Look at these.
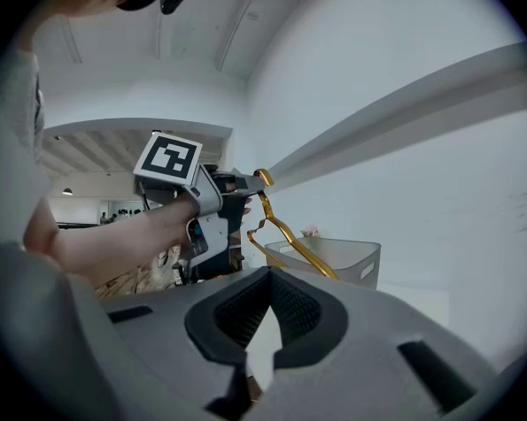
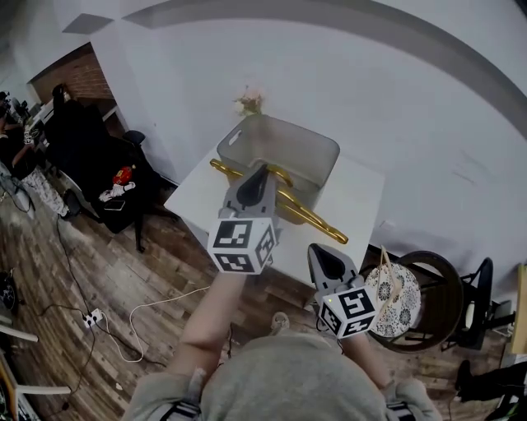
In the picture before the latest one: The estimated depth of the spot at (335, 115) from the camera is 46 centimetres.
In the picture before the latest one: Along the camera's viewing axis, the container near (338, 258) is 48 centimetres out.
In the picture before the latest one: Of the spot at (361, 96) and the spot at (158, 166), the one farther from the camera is the spot at (361, 96).
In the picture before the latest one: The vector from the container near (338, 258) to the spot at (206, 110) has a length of 179 centimetres.
